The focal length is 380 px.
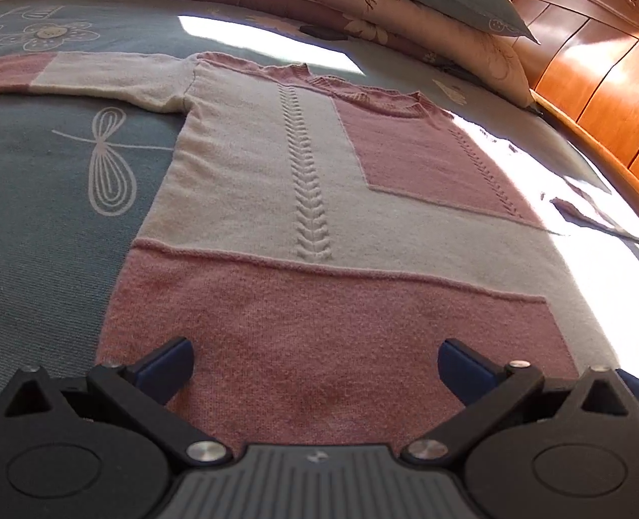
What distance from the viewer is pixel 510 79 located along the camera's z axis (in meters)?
0.945

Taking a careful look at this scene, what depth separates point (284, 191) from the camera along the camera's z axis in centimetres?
25.8

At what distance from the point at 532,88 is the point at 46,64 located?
1.422 metres

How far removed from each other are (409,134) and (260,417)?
37.1cm

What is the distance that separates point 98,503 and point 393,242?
0.769 ft

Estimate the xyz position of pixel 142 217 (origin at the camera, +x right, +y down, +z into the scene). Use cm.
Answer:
(-10.4, -2.4, 20.4)

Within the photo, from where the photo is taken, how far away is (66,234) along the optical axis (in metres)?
0.176

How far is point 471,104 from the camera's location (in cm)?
70.8

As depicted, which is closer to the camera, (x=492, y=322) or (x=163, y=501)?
(x=163, y=501)

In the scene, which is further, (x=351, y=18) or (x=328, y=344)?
(x=351, y=18)

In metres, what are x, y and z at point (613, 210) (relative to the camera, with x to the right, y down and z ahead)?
(0.598, -0.096, 0.588)

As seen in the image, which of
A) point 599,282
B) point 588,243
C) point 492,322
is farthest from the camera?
point 588,243

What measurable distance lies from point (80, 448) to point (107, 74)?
14.96 inches

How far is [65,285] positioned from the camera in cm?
15.6

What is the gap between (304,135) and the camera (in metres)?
0.335

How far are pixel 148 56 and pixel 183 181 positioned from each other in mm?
264

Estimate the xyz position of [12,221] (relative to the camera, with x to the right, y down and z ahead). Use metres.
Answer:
(-0.180, -0.021, 0.165)

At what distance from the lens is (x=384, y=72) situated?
0.638 metres

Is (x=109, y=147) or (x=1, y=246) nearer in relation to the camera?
(x=1, y=246)

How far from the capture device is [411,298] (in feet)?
0.720

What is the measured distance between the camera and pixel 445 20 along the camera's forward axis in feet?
2.818

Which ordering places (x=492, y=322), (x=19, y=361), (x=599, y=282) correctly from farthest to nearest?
(x=599, y=282) → (x=492, y=322) → (x=19, y=361)

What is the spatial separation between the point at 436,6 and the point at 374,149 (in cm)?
80.3
